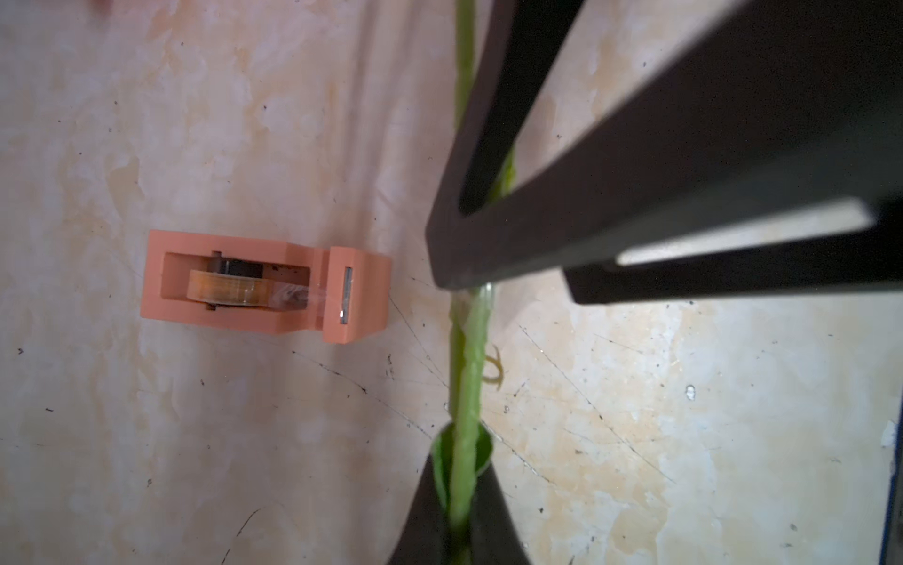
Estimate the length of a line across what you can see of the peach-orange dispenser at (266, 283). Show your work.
Actual size ≈ 4.2 cm
Opposite edges: (262, 331), (270, 241)
Apparent size = √((270 − 262)² + (331 − 241)²) = 90 px
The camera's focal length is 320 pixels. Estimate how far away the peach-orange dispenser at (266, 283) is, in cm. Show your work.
Depth = focal length × actual size / apparent size = 320 × 4.2 / 90 = 14.9 cm
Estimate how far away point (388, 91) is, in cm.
20.7
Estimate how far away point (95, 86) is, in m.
0.23
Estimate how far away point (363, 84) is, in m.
0.21
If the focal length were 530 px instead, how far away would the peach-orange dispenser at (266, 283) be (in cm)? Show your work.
Depth = focal length × actual size / apparent size = 530 × 4.2 / 90 = 24.7 cm
